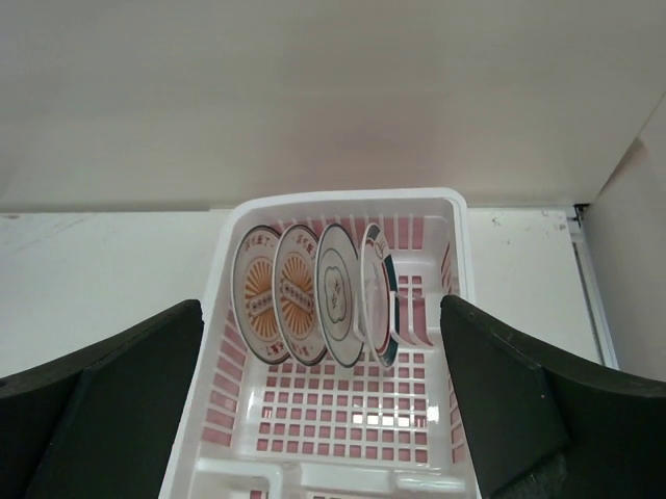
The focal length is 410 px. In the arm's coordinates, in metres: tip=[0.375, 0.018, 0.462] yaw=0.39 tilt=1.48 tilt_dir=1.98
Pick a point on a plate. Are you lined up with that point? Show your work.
Plate: pixel (255, 254)
Spot straight below the gripper: (378, 465)
Error right in the picture ~ -0.136 m
Error up in the picture ~ 0.228 m
Picture right, in the arm's axes = (cos(yaw), sin(yaw)) = (cos(0.39), sin(0.39)) = (0.925, 0.380)
Picture up, in the arm's axes = (-sin(yaw), cos(yaw)) = (-0.380, 0.925)
Move = error right * picture right + error up * picture up = -0.136 * (0.925, 0.380) + 0.228 * (-0.380, 0.925) = (-0.212, 0.159) m
Goal = tip + move = (0.375, 0.018) + (-0.212, 0.159) = (0.163, 0.177) m
Length of the move = sqrt((-0.212)**2 + 0.159**2) = 0.265 m
Lined up (within 0.02 m)? 0.265 >= 0.02, so no
